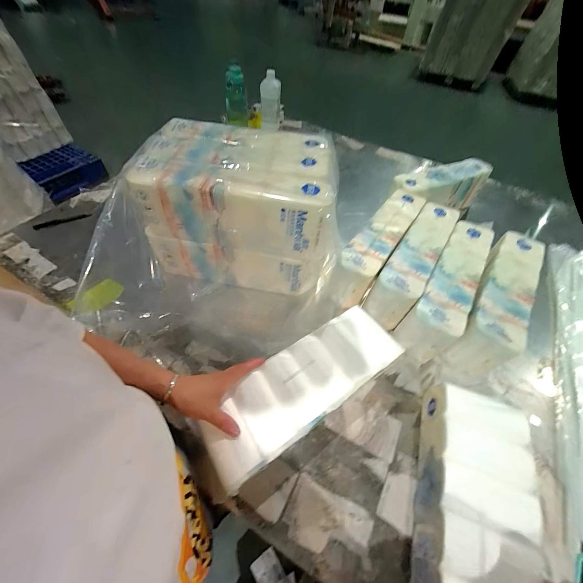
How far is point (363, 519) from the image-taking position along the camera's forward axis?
1.338ft

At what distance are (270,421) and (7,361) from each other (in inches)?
12.30

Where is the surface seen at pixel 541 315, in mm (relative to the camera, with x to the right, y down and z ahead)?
(653, 64, 674)

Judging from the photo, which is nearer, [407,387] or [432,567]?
[432,567]

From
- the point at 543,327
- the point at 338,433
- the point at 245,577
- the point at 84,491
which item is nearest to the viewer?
the point at 84,491

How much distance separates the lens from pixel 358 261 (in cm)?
57.7

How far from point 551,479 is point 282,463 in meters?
0.476

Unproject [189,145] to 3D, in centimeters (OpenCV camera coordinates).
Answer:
(-21.9, -31.4, 55.5)

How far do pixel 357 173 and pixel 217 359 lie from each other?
3.107 ft

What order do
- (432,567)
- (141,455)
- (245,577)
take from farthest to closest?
(245,577), (432,567), (141,455)

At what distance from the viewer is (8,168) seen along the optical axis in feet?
3.362

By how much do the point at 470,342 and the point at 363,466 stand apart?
0.315m

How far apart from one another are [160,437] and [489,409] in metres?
0.489

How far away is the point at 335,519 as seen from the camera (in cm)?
40.5

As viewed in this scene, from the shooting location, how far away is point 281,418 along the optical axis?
0.404 meters

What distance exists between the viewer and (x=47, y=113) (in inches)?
71.79

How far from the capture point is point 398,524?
406mm

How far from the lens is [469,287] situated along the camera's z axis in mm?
553

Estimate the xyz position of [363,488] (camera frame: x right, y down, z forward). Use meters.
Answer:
(0.121, 0.330, 0.432)

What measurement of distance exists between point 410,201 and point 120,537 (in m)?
0.846

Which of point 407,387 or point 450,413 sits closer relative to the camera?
point 450,413

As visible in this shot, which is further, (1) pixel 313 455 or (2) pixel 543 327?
(2) pixel 543 327

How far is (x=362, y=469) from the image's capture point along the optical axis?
45.0 centimetres
